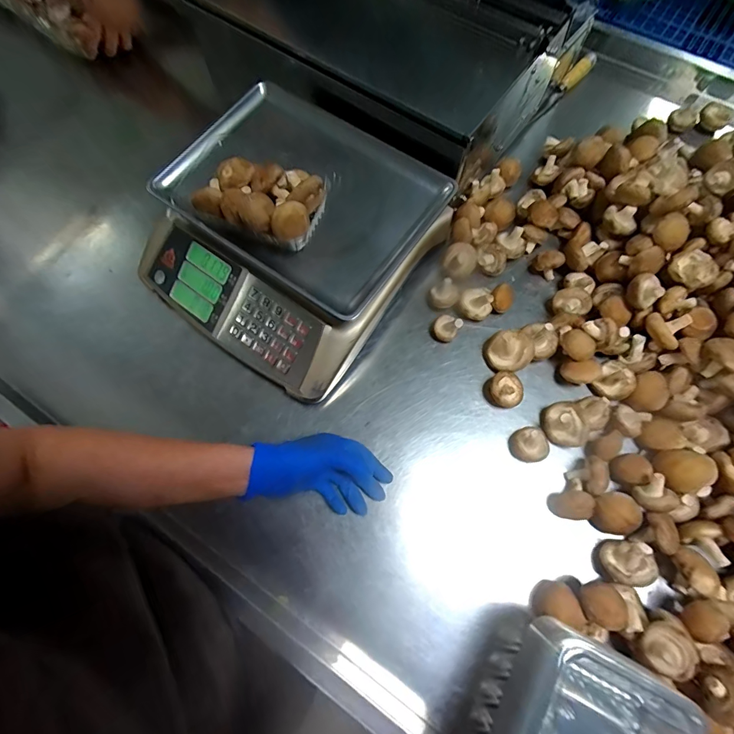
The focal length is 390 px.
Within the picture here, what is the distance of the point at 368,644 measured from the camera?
44.3 centimetres

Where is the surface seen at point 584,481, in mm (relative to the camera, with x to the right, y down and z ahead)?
(266, 140, 472)

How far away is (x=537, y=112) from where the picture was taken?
714 millimetres

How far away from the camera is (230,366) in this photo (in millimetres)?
553

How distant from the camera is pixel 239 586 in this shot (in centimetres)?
46.2

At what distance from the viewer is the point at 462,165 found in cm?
50.3

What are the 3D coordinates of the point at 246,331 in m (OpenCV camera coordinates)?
(-0.165, -0.049, 0.527)

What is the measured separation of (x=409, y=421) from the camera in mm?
520

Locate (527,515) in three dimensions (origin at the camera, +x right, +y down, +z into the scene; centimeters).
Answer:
(20.4, 18.9, 49.0)

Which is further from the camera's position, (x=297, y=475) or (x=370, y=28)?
(x=370, y=28)

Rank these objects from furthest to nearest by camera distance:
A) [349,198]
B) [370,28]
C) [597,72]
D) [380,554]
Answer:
[597,72], [370,28], [349,198], [380,554]

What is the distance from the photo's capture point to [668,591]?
17.59 inches

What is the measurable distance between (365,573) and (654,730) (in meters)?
0.296

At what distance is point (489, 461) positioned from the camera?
0.508 m

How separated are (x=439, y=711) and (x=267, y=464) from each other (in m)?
0.333

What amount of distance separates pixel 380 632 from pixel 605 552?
10.79 inches

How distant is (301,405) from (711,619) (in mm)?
508

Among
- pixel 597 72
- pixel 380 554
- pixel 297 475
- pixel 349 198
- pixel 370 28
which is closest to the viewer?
pixel 297 475

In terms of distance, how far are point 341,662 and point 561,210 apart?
0.682m

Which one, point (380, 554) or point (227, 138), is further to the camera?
point (227, 138)

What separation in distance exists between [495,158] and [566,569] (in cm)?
61.0

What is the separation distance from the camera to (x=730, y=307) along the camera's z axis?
19.62 inches

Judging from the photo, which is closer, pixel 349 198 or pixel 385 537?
pixel 385 537
